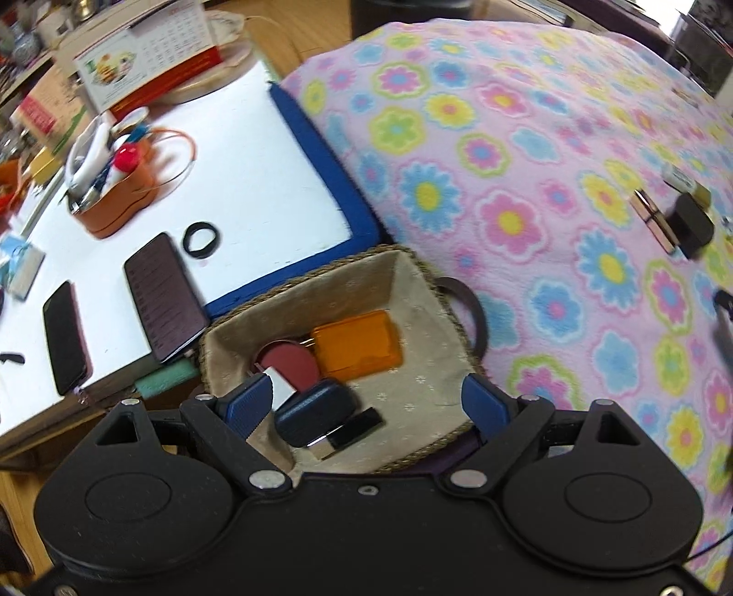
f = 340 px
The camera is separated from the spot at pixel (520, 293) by 10 in.
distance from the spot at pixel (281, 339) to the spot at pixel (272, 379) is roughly 2 in
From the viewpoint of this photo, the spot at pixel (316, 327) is 14 in away.
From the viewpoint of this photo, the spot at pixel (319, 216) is 15 in away.
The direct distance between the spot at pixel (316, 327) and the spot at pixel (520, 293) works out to 8 in.
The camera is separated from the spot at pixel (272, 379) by 14 in.
